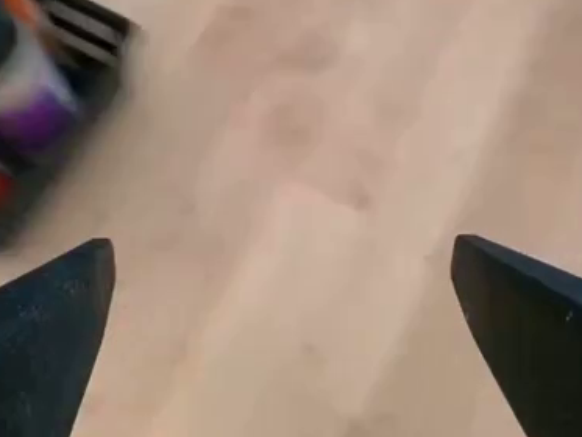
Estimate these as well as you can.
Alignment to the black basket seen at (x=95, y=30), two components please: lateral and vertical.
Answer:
left 0.091 m / up 0.029 m
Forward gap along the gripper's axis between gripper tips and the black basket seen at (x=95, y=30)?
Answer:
~0.206 m
